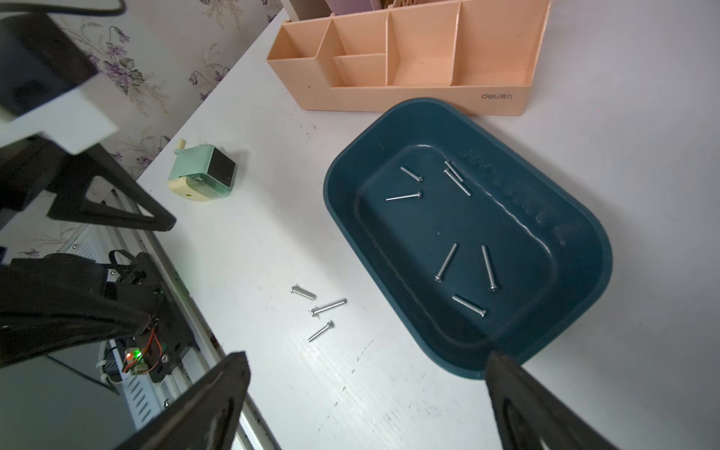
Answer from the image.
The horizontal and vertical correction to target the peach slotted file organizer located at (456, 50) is 0.104 m to the right and 0.123 m up.
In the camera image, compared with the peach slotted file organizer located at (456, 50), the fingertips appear lower.
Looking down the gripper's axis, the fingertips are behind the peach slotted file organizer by 0.271 m.
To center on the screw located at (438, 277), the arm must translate right.
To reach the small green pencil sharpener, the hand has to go left.
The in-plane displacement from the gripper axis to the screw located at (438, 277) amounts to 0.081 m to the right and 0.080 m down.
